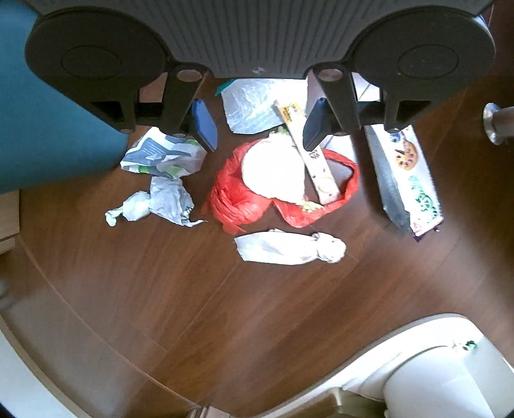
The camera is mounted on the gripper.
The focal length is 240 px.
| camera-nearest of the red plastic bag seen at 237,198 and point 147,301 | red plastic bag seen at 237,198 |
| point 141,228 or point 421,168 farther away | point 141,228 |
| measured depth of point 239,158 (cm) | 29.8 |
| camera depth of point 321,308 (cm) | 35.3 |
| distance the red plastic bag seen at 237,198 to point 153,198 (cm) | 13.4 |
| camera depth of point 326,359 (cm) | 37.8 |
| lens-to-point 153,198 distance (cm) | 33.3 |
